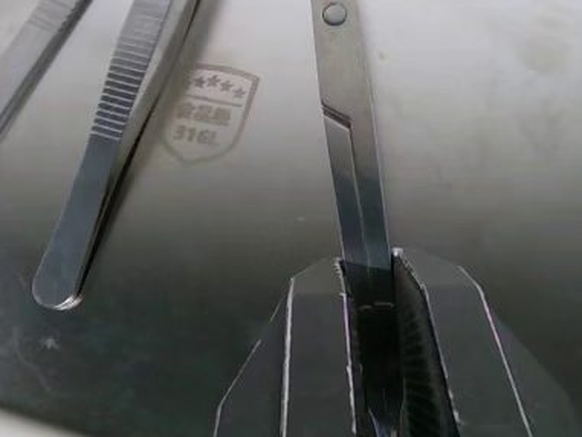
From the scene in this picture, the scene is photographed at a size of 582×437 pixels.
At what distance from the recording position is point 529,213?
11.1 cm

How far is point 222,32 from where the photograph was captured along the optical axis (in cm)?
13.7

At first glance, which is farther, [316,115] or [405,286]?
[316,115]

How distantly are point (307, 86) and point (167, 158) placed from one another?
33 mm

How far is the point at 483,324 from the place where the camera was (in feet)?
0.23

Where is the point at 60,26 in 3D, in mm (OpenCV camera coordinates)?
(-55, -46, 144)

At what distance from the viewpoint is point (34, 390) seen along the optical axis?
106 mm

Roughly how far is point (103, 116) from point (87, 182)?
0.02m

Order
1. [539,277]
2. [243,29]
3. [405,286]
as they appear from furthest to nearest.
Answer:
[243,29], [539,277], [405,286]

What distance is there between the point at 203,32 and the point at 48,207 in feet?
0.17

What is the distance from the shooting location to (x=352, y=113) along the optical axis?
122 millimetres

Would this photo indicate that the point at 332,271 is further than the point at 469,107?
No

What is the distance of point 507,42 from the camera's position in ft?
0.42

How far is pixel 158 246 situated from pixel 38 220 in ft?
0.09

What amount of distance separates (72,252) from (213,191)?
0.03m

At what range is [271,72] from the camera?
131 mm

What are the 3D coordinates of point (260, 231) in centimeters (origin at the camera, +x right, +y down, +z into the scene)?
(-0.6, 0.3, 11.7)

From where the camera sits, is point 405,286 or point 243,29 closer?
point 405,286

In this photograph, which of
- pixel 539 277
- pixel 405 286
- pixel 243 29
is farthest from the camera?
pixel 243 29

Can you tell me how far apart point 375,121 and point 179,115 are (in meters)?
0.04

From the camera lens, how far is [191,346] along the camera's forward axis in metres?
0.10

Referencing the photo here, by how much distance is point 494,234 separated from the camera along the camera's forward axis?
11.0cm

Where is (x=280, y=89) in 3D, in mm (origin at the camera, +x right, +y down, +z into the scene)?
(-2, -27, 129)
